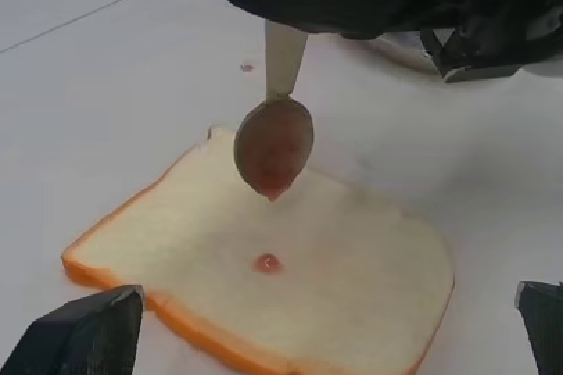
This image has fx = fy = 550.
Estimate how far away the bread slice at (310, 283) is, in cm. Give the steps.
Real span ≈ 14.2 cm
Opposite edges: (132, 198), (431, 341)
Span in the image = sqrt((431 - 132)^2 + (341 - 198)^2) = 331 px
Depth = focal length * real span / span in the image = 550 * 14.2 / 331 = 23.6 cm
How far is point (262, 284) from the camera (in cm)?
21.9
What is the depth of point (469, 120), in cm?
33.4
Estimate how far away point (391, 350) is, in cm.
20.4
